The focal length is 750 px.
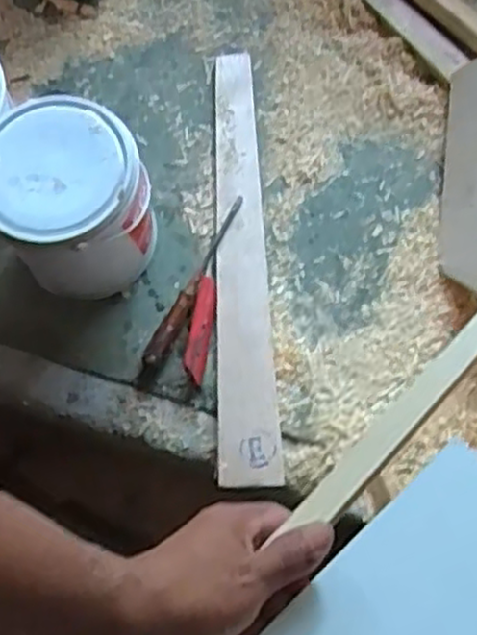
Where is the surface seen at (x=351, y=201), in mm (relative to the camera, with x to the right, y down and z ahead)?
(152, -156, 1001)

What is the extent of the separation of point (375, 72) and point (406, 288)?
12.77 inches

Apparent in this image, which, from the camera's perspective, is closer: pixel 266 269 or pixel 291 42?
pixel 266 269

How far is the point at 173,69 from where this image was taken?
106.9cm

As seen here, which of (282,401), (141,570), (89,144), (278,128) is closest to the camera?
(141,570)

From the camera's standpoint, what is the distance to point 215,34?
1084 millimetres

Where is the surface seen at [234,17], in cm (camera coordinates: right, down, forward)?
(-0.7, -44.6, 109.3)

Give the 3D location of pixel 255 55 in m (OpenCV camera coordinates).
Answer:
(0.024, -0.379, 1.066)

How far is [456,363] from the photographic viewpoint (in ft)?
1.58

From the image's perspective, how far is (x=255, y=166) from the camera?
3.301 feet

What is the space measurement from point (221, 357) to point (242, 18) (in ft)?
1.70

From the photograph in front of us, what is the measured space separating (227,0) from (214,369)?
564mm

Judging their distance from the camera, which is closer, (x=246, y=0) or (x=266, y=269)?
(x=266, y=269)

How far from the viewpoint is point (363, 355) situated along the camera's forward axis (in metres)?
0.93

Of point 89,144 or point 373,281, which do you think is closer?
point 89,144

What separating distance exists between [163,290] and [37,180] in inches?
9.26

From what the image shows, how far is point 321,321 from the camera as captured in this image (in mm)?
951

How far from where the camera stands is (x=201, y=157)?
1025mm

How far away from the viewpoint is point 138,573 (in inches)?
15.44

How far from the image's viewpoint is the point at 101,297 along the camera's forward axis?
0.99m

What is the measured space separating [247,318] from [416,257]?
235 millimetres

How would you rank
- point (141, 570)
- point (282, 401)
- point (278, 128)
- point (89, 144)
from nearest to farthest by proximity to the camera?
1. point (141, 570)
2. point (89, 144)
3. point (282, 401)
4. point (278, 128)

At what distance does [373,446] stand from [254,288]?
0.51m
